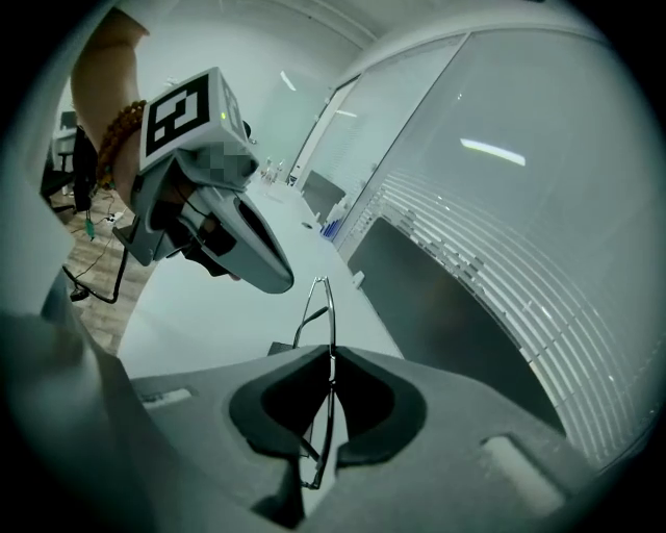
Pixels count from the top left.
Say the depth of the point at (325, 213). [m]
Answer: The point at (325, 213) sits about 0.860 meters away.
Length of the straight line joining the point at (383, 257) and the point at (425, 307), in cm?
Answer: About 20.2 centimeters.
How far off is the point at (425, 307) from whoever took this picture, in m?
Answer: That's 0.353 meters.
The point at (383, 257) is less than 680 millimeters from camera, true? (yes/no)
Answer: yes
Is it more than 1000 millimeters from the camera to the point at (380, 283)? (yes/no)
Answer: no
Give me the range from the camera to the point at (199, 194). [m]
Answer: 0.085 meters.
